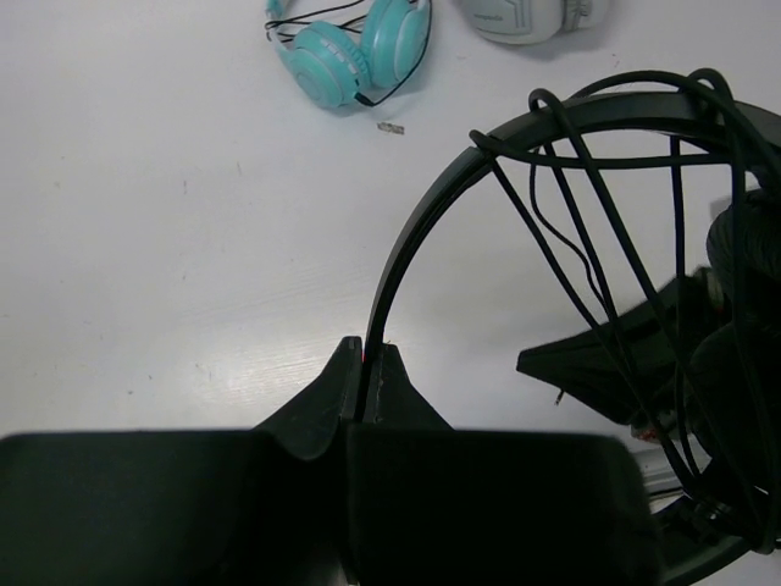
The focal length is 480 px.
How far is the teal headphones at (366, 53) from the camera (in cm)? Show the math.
True size ≈ 15.1 cm
Endpoints: (278, 53), (424, 53)
Size in pixels = 424 − 278 = 146 px
Depth = focal length × true size / size in pixels = 480 × 15.1 / 146 = 49.6 cm
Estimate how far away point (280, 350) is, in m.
0.493
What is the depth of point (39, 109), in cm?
56.1
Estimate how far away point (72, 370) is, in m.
0.503
